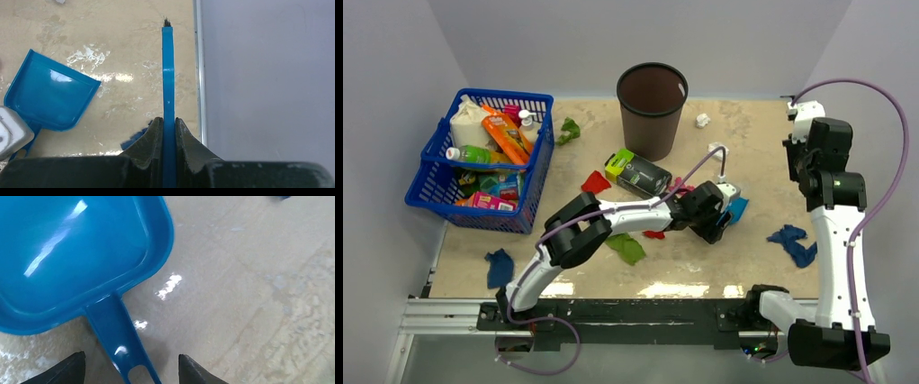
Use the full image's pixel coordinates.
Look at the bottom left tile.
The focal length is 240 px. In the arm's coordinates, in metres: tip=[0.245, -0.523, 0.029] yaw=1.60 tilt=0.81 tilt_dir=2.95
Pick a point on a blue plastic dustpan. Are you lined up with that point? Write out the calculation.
Blue plastic dustpan: pixel (55, 244)
Where the gripper would land if lowered vertically: (130, 358)
Offset right in the image ≈ -0.044 m
Offset up in the image ≈ 0.068 m
Image right, in the arm's axes = (cos(yaw), sin(yaw)) = (cos(1.60), sin(1.60)) = (-0.029, 1.000)
Image up, in the arm's axes = (-sin(yaw), cos(yaw)) = (-1.000, -0.029)
Move = offset right × image right + offset up × image up = -0.044 × (-0.029, 1.000) + 0.068 × (-1.000, -0.029) = (-0.067, -0.046) m
Target = tip + move = (0.245, -0.523) + (-0.067, -0.046) = (0.178, -0.569) m
Distance to move = √((-0.067)² + (-0.046)²) = 0.081 m
Lined up (within 0.02 m)? 0.081 ≥ 0.02, so no
